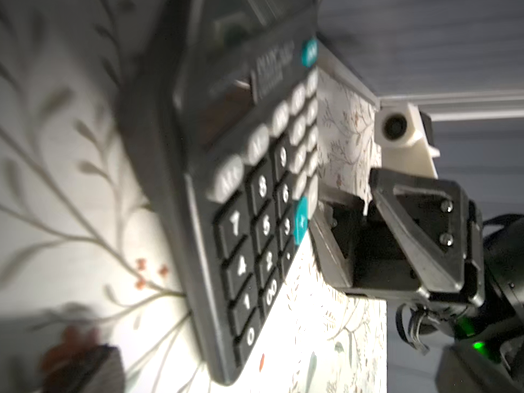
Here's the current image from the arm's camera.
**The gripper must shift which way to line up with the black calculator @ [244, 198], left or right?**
left

